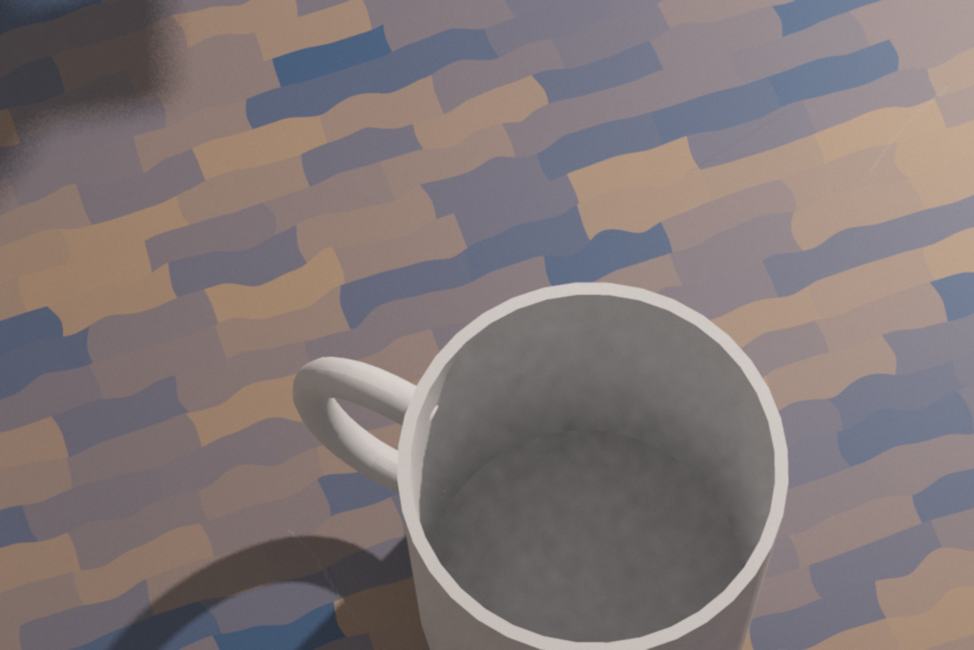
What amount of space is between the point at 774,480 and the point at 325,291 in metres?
0.177

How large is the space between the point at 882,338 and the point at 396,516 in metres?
0.142

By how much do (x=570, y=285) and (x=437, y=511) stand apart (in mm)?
99

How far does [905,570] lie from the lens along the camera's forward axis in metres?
0.715

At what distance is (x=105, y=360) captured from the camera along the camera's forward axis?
2.427ft

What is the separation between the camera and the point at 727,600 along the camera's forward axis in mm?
604

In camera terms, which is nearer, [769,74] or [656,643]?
[656,643]

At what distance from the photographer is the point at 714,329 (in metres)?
0.626

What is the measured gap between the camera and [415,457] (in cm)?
63.0

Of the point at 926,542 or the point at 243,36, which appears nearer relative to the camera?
the point at 926,542

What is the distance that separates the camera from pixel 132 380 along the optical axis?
737mm

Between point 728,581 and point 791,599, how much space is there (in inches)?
0.70

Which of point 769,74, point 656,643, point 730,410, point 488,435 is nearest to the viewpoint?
point 656,643

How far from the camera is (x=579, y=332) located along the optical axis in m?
0.654

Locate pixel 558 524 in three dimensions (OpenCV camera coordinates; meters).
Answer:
(0.019, 0.053, 0.717)

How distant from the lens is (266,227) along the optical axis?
2.469ft

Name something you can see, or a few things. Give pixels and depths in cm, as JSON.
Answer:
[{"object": "mug", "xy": [574, 473], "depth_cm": 72.1}]

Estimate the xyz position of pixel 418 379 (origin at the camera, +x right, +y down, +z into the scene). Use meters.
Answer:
(-0.019, 0.015, 0.736)
